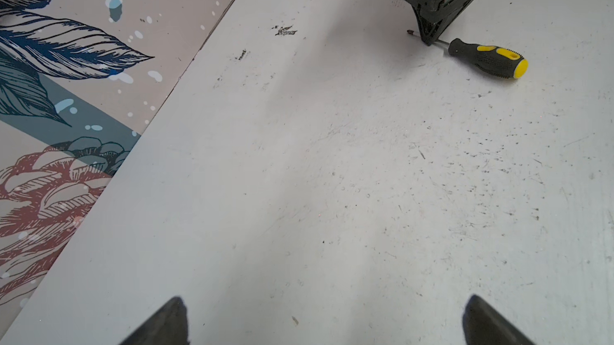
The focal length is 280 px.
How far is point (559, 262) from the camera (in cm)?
19.9
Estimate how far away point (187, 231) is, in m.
0.352
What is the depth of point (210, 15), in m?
0.672
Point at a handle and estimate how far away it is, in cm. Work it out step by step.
Position in the image: (489, 57)
Opposite edges: (448, 48), (526, 69)
Apparent size = sqrt((526 - 448)^2 + (69 - 48)^2) = 81 px
Physical size ≈ 8.4 cm
Depth = focal length * physical size / apparent size = 280 * 8.4 / 81 = 29.0 cm
